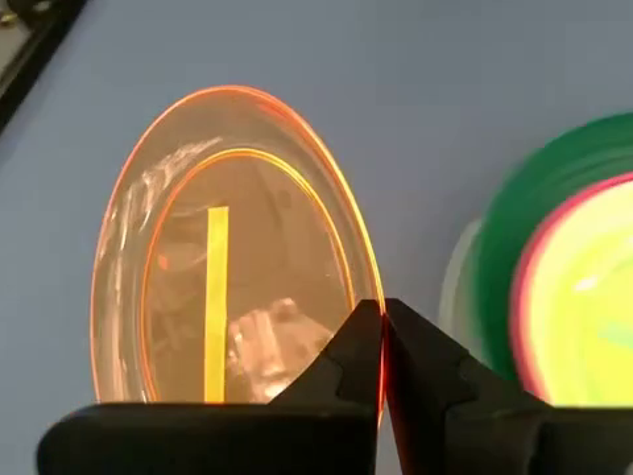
camera depth of the spot at (x=501, y=129): 31.5 centimetres
distance to the spot at (x=107, y=185) minus distance to the spot at (x=435, y=438): 30.0 centimetres
camera-nearest of the spot at (x=53, y=310) and the spot at (x=538, y=161): the spot at (x=538, y=161)
measured distance the spot at (x=107, y=185) to the spot at (x=135, y=48): 16.7 centimetres
the spot at (x=135, y=48) to the spot at (x=452, y=289) depth separation: 17.0 centimetres
the spot at (x=452, y=289) → the spot at (x=53, y=310) length: 28.3 centimetres
